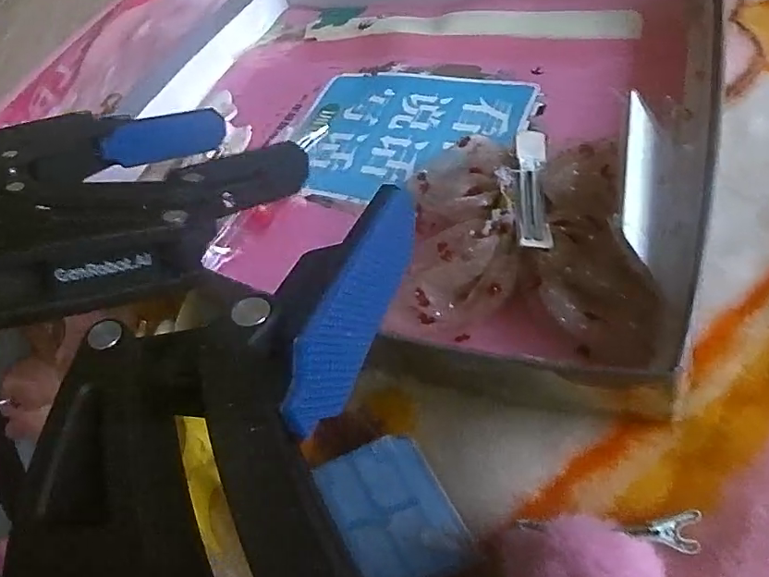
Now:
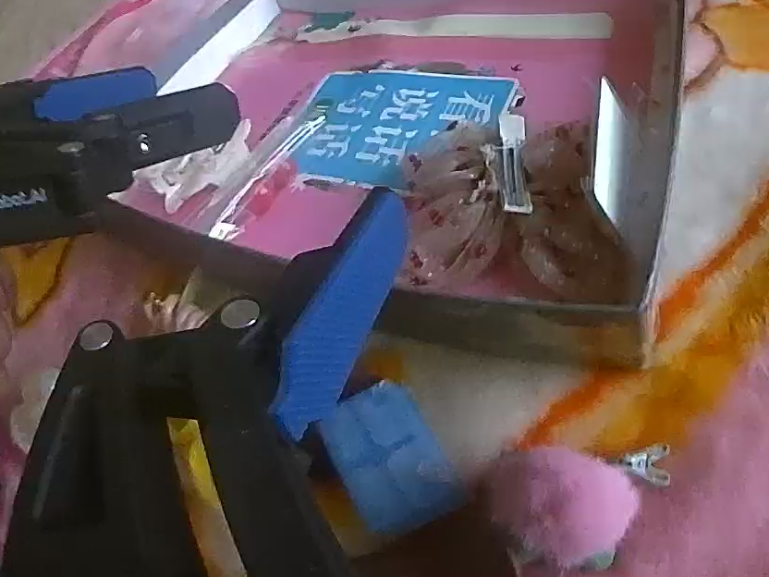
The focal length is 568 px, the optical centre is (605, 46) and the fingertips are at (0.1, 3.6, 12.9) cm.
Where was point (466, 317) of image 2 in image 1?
[476, 370]
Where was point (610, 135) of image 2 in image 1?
[640, 155]
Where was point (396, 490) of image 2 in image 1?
[398, 556]
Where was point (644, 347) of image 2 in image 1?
[676, 399]
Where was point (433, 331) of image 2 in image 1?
[442, 376]
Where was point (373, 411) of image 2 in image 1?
[375, 469]
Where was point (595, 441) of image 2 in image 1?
[619, 502]
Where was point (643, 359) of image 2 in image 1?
[674, 411]
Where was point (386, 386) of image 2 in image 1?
[389, 441]
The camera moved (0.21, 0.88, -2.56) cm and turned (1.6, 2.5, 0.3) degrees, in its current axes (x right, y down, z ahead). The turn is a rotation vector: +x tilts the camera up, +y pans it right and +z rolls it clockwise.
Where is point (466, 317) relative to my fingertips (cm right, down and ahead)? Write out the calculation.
Same point in image 1: (476, 370)
Lens distortion: too large to triangulate
Estimated depth ≈ 15.1 cm
Right of the camera ≈ -4.1 cm
Down from the camera ≈ 8.0 cm
Offset = (right, down, depth) − fingertips = (-4.1, 8.0, 15.1) − (0.1, 3.6, 12.9) = (-4.2, 4.4, 2.2) cm
Would closing now pinch that exact spot? no
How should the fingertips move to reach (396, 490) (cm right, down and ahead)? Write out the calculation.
Same point in image 1: (398, 556)
Lens distortion: too large to triangulate
Estimated depth ≈ 11.0 cm
Right of the camera ≈ -5.6 cm
Down from the camera ≈ 12.0 cm
Offset = (right, down, depth) − fingertips = (-5.6, 12.0, 11.0) − (0.1, 3.6, 12.9) = (-5.7, 8.4, -1.9) cm
Would closing now pinch that exact spot? no
